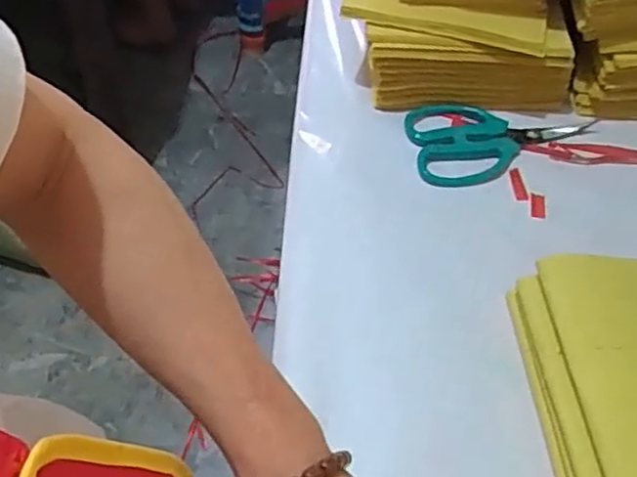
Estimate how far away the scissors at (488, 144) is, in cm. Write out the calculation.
Edge pixels: (404, 123), (594, 123)
Real size across the view ≈ 15.3 cm
Size in pixels = 594 − 404 = 190 px
Focal length ≈ 680 px
Distance from the camera = focal length × real size ÷ size in pixels = 680 × 15.3 ÷ 190 = 54.8 cm
